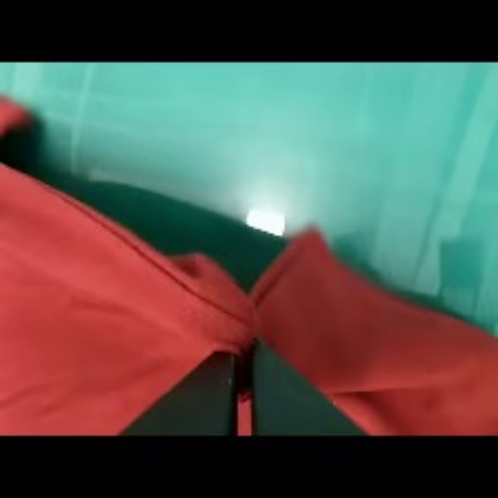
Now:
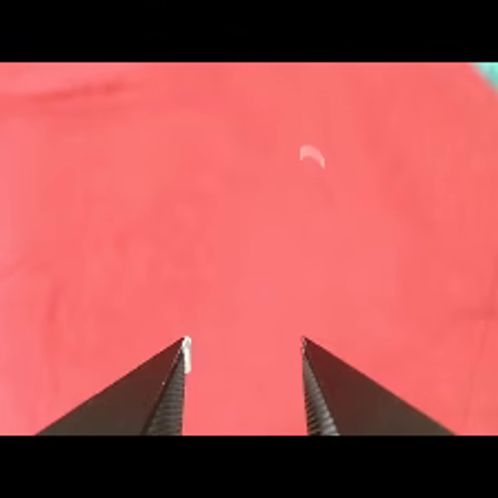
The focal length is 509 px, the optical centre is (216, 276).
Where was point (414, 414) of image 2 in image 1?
on the gripper
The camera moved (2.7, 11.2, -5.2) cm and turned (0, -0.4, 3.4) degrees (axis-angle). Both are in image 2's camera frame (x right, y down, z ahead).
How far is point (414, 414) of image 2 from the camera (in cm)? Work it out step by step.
Match in image 1: it moves with the camera, so can't triangulate
Depth ≈ 11.6 cm
